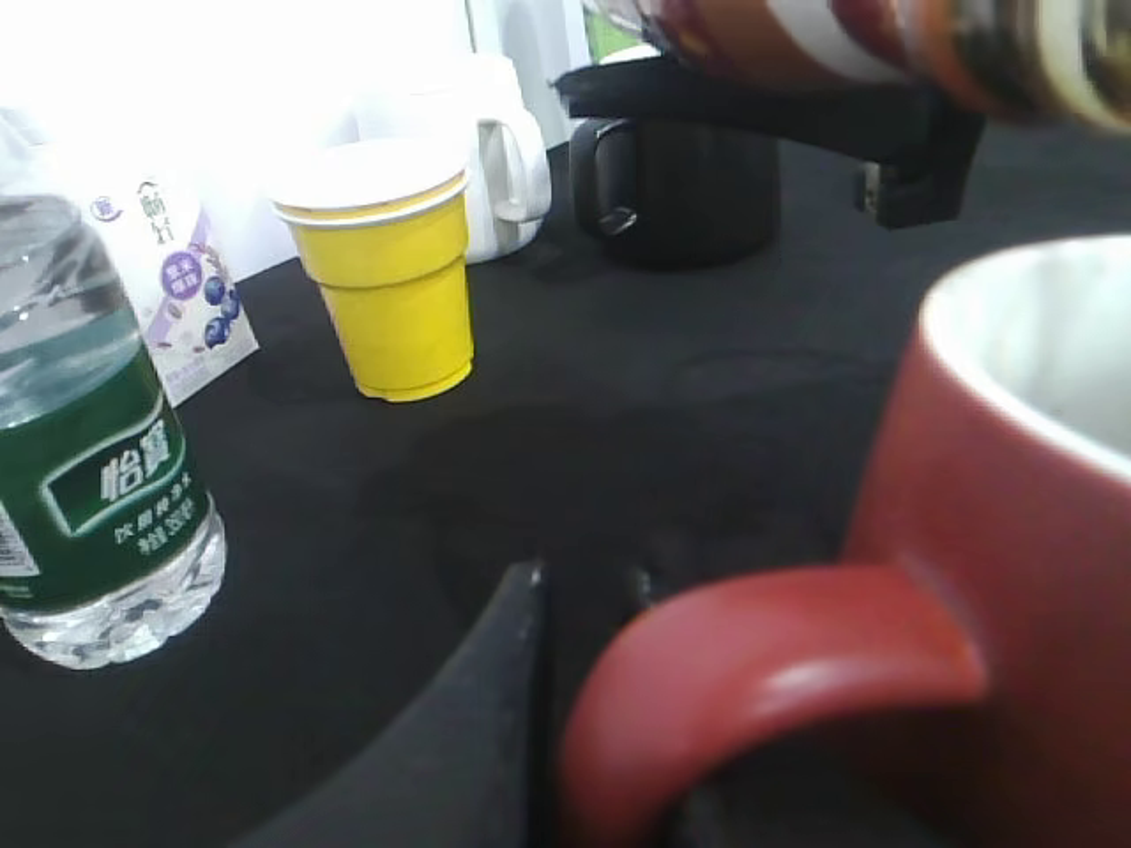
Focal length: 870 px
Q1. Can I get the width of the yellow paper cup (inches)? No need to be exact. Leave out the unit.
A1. 2

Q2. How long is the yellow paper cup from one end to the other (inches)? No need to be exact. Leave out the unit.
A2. 4

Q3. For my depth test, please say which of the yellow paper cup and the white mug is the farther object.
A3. white mug

